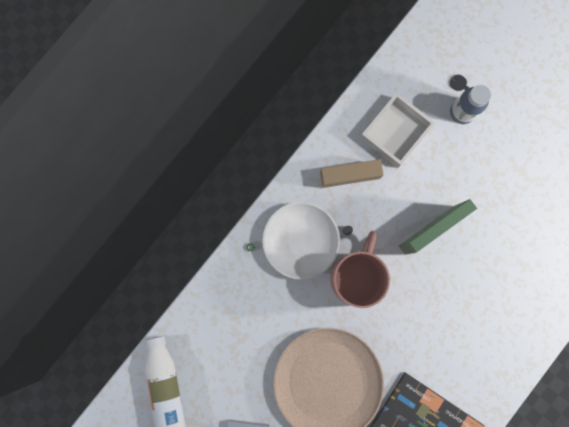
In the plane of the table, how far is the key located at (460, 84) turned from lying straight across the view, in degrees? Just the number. 38
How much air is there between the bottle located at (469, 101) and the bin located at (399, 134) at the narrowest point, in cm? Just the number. 3.7
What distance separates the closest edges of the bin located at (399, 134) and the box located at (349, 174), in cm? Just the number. 1.5
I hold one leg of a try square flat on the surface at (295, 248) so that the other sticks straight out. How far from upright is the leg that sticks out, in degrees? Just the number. 0
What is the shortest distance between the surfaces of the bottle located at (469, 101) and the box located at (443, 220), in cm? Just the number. 13.5
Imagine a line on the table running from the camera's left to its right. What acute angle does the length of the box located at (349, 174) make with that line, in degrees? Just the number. 9
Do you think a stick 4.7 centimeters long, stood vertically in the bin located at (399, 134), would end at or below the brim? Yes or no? No.
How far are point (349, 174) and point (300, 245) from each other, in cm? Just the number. 13.8
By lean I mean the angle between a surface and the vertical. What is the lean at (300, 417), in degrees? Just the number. 64
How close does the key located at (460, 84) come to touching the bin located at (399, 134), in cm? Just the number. 7.3
